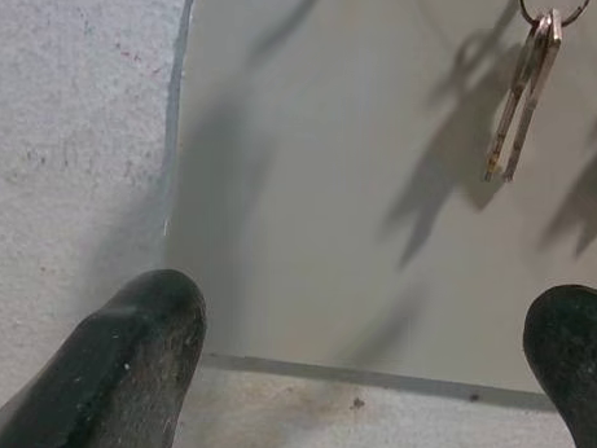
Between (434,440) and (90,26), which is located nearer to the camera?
(90,26)

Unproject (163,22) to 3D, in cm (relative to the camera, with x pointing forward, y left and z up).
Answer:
(18.1, 4.4, 6.6)

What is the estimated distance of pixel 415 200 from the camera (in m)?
0.199

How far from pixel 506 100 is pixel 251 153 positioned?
0.307 ft

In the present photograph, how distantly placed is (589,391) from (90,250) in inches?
7.01

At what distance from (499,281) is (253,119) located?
118mm

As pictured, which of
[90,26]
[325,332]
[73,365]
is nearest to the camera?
[73,365]

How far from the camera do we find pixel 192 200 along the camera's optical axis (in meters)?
0.198

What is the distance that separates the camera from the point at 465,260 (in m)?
0.208

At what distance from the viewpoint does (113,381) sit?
2.55 inches

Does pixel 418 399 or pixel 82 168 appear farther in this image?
pixel 418 399

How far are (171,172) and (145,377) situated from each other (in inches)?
5.20

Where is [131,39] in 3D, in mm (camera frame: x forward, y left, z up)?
(182, 55, 61)

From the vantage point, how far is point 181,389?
9.1cm

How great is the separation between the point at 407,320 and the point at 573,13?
0.129 metres

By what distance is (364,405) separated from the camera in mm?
234

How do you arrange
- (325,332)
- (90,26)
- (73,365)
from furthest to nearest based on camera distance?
(325,332) > (90,26) > (73,365)

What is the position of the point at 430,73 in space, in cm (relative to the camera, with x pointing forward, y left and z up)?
(18.5, -4.6, 5.2)

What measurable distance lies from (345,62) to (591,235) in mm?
121

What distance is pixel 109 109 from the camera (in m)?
0.189

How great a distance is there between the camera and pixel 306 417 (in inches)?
9.23

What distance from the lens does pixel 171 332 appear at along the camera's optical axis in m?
0.083

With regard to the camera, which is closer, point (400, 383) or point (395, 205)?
point (395, 205)
